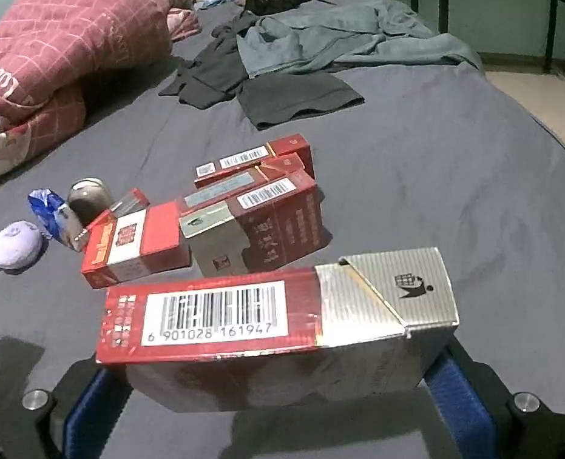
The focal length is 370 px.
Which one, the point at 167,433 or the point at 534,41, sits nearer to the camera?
the point at 167,433

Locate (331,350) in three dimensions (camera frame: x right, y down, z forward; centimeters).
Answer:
(1.1, 2.7, 8.0)

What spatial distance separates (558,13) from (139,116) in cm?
215.1

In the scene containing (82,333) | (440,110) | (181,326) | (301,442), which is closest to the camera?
(181,326)

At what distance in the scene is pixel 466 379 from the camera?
0.257ft

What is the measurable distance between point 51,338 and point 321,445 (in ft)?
0.745

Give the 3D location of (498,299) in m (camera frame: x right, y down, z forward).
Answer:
(0.142, 0.046, 0.213)

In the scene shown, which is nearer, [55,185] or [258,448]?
[258,448]

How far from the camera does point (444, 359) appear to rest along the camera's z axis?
0.090 m

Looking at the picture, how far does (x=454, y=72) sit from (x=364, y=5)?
0.351 meters

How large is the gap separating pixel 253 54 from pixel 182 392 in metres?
0.555

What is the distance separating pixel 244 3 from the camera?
113.1cm

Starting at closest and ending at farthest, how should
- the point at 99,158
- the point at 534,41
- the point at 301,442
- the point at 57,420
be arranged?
the point at 57,420 → the point at 301,442 → the point at 99,158 → the point at 534,41

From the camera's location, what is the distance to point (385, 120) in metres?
0.402

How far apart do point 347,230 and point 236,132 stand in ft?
0.715

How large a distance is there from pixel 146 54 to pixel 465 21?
168.2 cm

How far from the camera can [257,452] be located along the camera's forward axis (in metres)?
0.176

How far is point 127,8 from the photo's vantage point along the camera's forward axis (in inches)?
20.69

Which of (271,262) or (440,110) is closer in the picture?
(271,262)

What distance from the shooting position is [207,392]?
0.098 m

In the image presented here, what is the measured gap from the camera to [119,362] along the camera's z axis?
0.267 feet

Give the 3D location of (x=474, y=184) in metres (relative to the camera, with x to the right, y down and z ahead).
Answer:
(0.170, -0.039, 0.299)

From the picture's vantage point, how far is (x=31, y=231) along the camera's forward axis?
332mm
